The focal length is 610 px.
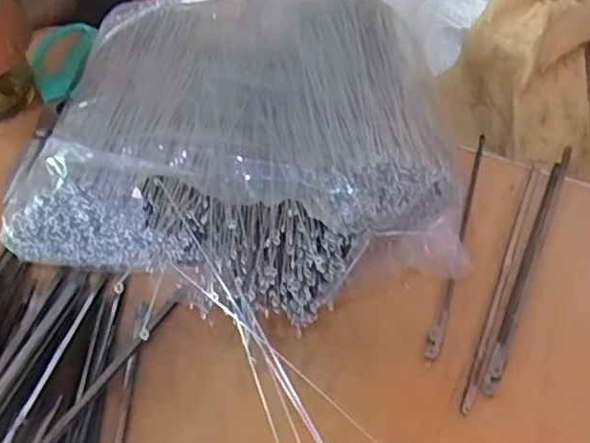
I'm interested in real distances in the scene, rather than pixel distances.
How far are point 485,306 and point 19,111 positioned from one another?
13.00 inches

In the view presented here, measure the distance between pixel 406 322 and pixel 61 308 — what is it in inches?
6.93

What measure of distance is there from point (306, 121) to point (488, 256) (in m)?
0.12

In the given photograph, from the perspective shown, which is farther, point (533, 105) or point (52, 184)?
point (533, 105)

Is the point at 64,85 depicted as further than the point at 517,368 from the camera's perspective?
Yes

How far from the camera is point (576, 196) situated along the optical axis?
0.36m

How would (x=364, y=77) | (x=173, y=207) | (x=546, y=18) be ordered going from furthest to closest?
1. (x=546, y=18)
2. (x=364, y=77)
3. (x=173, y=207)

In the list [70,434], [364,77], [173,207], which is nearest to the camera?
[70,434]

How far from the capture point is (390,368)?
288 millimetres

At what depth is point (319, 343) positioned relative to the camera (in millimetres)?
295

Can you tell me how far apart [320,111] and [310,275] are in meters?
0.09

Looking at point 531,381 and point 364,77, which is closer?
point 531,381

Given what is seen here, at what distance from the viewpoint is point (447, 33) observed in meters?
0.49

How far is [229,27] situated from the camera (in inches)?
15.20

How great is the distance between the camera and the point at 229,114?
0.33 metres

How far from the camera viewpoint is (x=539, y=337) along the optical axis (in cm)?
29.8

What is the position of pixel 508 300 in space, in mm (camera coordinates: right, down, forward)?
(109, 41, 310)

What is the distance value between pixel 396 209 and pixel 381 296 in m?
0.05

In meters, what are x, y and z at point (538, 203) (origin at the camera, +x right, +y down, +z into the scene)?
(0.144, -0.011, 0.357)

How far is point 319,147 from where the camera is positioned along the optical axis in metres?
0.31

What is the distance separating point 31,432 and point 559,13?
38.8cm

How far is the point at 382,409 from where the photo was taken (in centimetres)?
27.4

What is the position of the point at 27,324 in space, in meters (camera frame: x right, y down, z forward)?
(-0.133, 0.051, 0.301)
